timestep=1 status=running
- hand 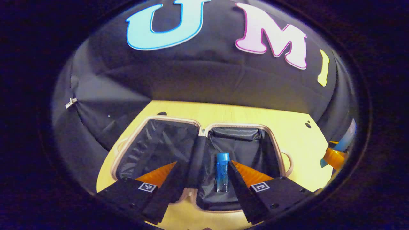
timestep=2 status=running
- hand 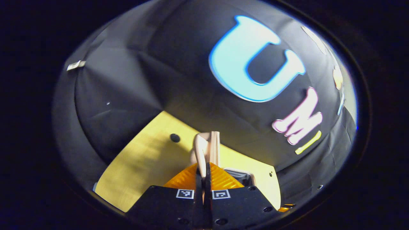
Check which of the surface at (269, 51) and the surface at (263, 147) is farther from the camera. The surface at (263, 147)
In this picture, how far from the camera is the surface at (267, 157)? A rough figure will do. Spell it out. Six hundred thirty-five millimetres
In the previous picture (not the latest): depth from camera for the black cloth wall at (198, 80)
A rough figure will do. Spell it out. Three hundred ninety-three millimetres
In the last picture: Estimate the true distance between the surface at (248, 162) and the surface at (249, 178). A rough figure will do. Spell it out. One hundred eighty-one millimetres
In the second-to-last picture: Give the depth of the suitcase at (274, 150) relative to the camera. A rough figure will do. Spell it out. Two hundred fifty-three millimetres
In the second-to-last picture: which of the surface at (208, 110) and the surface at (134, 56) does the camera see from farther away The surface at (208, 110)
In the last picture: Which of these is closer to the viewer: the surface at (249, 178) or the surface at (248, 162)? The surface at (249, 178)
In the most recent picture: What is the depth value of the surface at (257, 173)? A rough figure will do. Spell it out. Five hundred sixty-three millimetres
